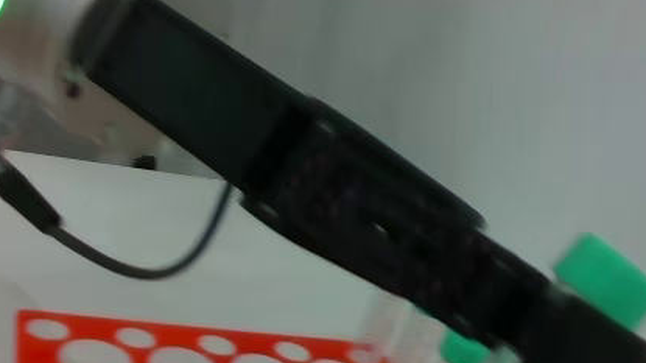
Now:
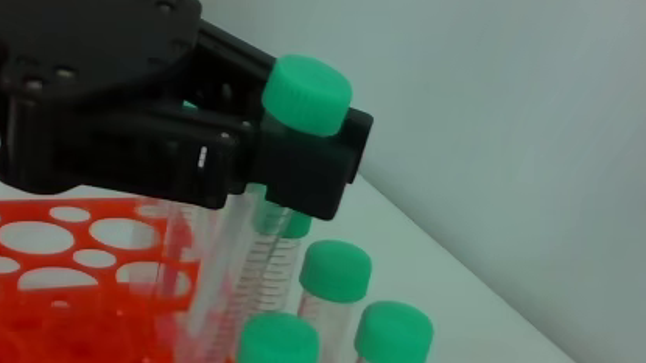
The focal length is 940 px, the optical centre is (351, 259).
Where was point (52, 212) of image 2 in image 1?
[277, 347]
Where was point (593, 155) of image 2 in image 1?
out of view
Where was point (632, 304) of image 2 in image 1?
out of view
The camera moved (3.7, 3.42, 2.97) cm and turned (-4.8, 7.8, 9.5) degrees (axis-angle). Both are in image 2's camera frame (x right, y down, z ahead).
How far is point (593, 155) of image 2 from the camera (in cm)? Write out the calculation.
Same point in image 1: out of view, so can't triangulate
Estimated depth ≈ 49.0 cm
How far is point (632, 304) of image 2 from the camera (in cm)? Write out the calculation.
Same point in image 1: out of view, so can't triangulate
Estimated depth ≈ 48.2 cm
